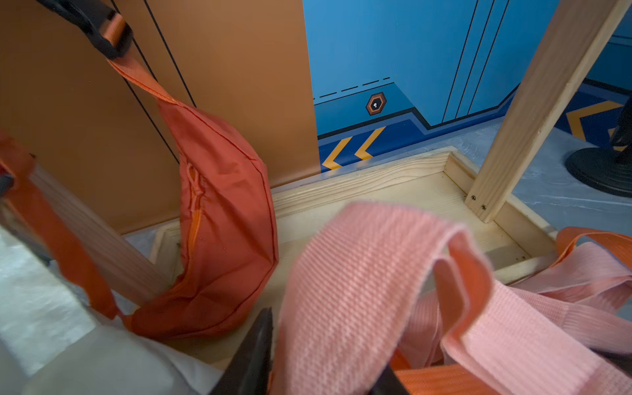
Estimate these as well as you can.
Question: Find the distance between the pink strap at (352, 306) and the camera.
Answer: 2.8 in

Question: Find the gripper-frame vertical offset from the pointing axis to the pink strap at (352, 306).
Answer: up: 1.0 in

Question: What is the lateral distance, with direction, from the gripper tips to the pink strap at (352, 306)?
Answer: right: 0.5 in

